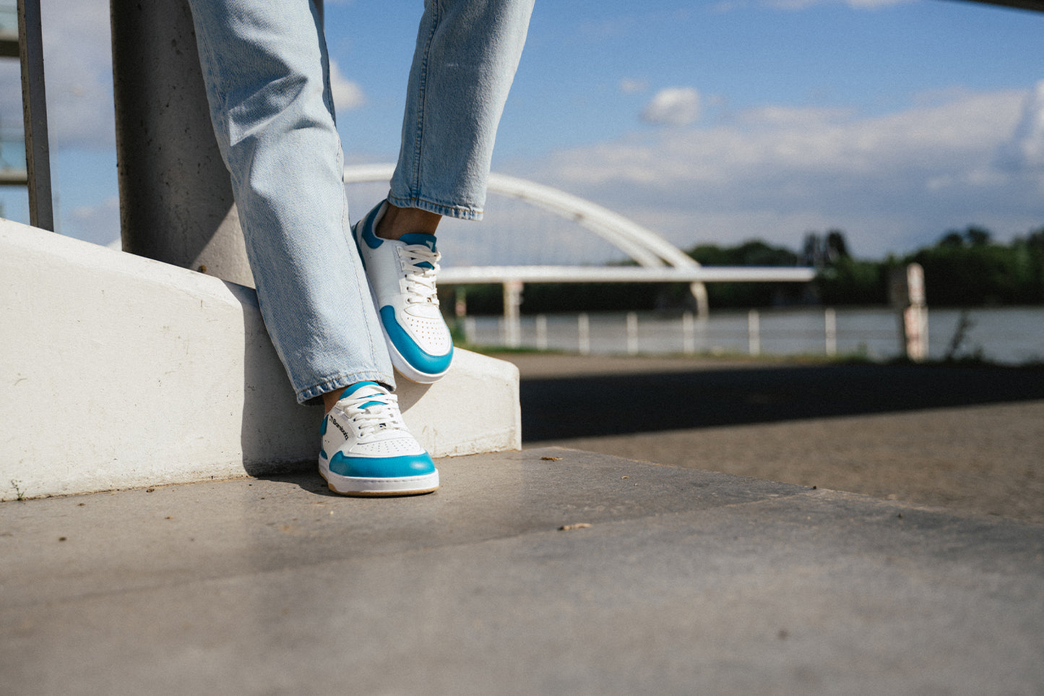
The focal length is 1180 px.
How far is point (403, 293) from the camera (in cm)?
135.0
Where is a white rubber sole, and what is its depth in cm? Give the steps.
Location: (379, 484)
Endpoints: (319, 475), (438, 486)
Span in the image = √((438 - 319)² + (486 - 475)²) = 120 px
Actual span ≈ 12.1 cm
Depth = focal length · actual span / span in the image = 1180 · 12.1 / 120 = 119.0 cm
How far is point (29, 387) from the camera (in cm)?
121.1
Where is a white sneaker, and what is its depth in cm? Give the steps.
Location: (406, 298)
Endpoints: (377, 206), (431, 381)
Span in the image = √((431 - 377)² + (381 - 206)²) = 183 px
Actual span ≈ 21.2 cm
Depth = focal length · actual span / span in the image = 1180 · 21.2 / 183 = 136.7 cm
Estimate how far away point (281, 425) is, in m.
1.347
